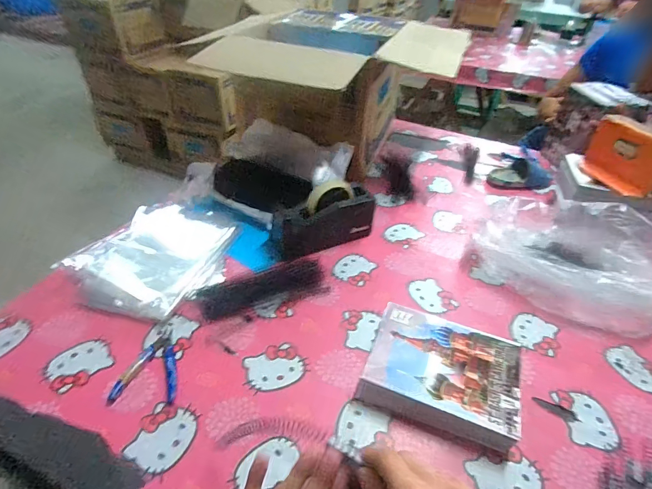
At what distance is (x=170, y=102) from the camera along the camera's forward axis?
2.419 m

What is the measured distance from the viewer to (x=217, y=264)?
28.14 inches

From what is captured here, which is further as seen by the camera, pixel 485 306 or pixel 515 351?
pixel 485 306

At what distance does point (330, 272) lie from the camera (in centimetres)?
72.3

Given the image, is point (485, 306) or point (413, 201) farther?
point (413, 201)

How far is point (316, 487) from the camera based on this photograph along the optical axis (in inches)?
12.64

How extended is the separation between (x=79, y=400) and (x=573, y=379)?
701mm

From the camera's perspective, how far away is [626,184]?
32.20 inches

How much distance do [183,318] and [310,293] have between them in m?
0.213

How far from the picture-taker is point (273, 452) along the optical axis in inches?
18.50

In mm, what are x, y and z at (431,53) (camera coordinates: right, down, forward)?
(231, -419, 842)

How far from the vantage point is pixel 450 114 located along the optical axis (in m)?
2.635

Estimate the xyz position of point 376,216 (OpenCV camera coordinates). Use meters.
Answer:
(0.114, -0.064, 0.873)

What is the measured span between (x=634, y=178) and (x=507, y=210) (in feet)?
1.031

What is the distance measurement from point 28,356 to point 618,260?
996mm

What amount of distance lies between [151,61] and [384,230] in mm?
2107

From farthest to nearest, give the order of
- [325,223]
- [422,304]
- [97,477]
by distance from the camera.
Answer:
1. [325,223]
2. [422,304]
3. [97,477]

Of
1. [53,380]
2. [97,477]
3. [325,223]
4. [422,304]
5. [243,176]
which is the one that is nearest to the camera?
[97,477]

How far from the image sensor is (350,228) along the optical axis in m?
0.781

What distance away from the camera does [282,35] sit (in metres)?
1.060

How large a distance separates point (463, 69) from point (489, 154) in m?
1.095

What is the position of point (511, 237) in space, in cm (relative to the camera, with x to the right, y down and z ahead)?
(36.2, -1.4, 75.1)
